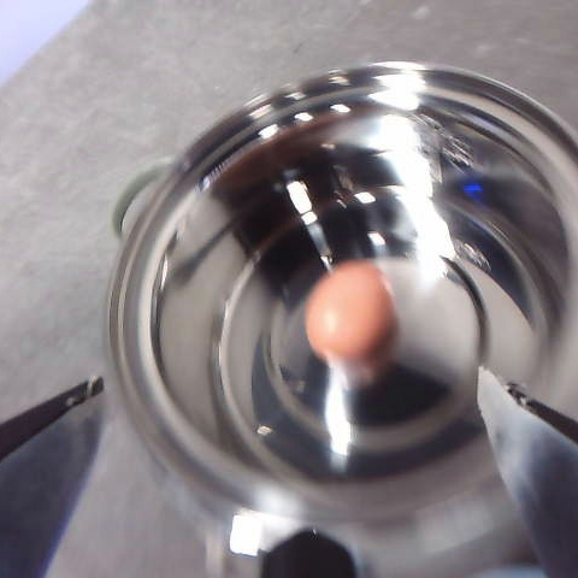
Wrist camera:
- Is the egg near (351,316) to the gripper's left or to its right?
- right
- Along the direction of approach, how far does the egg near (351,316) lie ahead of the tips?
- 14.5 cm
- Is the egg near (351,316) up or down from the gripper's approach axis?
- down
